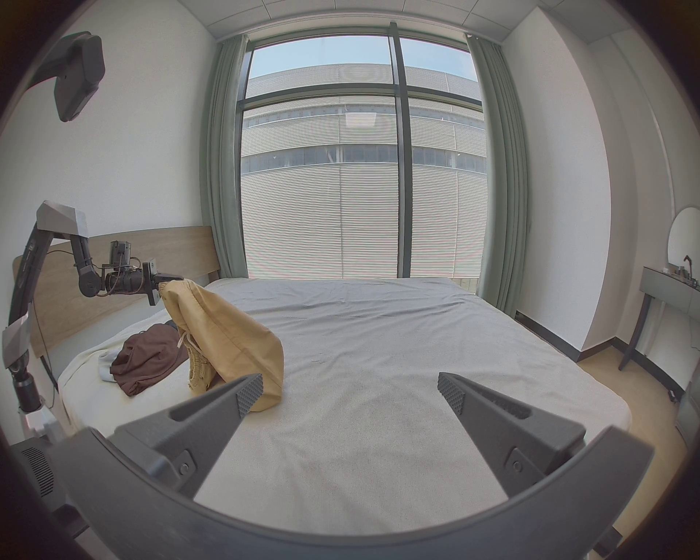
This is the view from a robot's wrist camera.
Looking at this photo, is point x=420, y=310 farther from the camera than point x=187, y=174?
A. No
B. Yes
Answer: A.
Which one is deeper in the image, point x=461, y=357 or point x=365, y=181?
A. point x=461, y=357
B. point x=365, y=181
Answer: B.
How far away does point x=327, y=228 sit from the point where this was shot?
A. 3 ft
B. 5 ft
Answer: B.
Tell me if point x=248, y=215 is nearer to the camera than 2.9 ft.
A. Yes
B. No
Answer: B.
